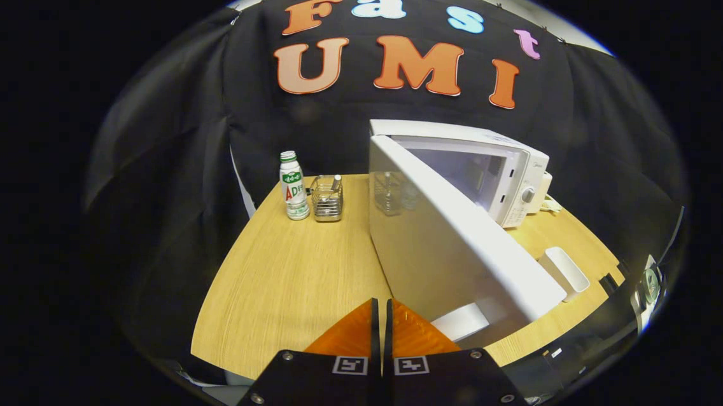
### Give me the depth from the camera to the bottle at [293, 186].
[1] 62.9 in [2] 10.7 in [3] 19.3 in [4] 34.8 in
3

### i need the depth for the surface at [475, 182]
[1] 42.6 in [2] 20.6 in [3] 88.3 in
2

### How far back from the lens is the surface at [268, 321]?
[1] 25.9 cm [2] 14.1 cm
1

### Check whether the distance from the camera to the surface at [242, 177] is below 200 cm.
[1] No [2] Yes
2

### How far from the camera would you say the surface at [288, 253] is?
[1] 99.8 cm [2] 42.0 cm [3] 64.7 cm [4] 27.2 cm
2

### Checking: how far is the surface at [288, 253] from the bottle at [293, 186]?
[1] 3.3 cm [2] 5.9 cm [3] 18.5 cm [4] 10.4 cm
3

